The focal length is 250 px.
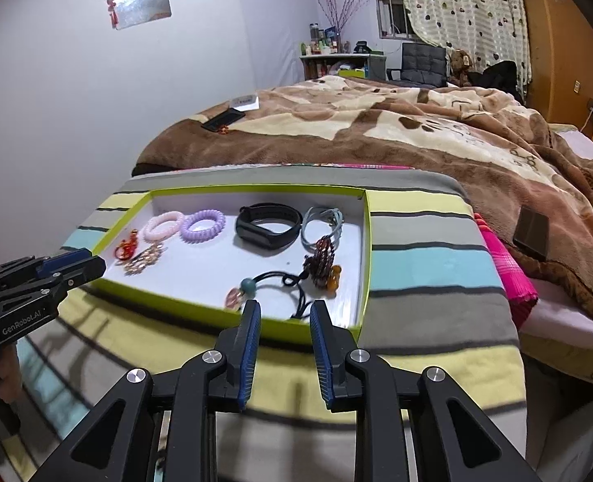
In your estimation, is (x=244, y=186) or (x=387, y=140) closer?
(x=244, y=186)

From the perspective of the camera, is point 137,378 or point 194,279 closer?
point 137,378

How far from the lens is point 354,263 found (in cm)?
21.0

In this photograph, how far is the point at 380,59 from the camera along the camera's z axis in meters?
1.852

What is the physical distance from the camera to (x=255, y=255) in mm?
227

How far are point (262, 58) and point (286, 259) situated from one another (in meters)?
2.169

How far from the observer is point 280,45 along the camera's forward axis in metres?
1.781

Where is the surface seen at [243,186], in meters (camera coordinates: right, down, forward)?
(-0.058, -0.060, 0.270)

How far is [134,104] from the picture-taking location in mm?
1112

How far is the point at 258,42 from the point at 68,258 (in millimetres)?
2198

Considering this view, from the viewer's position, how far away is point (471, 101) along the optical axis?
824mm

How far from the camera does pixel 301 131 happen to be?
2.203ft

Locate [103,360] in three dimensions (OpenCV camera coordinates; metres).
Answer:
(-0.162, 0.101, 0.149)

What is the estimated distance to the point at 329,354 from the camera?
0.079m

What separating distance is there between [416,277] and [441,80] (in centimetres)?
231.8

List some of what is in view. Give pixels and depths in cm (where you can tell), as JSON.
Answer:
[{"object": "dark box", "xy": [531, 228]}, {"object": "pink pendant", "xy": [236, 298], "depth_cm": 18.2}, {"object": "grey cord bracelet", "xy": [324, 222]}, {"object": "black wristband", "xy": [269, 225]}, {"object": "purple coil band", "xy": [203, 226]}, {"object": "dark beaded bracelet", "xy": [322, 263]}]

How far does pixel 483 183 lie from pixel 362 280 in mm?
438

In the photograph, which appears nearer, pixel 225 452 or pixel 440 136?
pixel 225 452
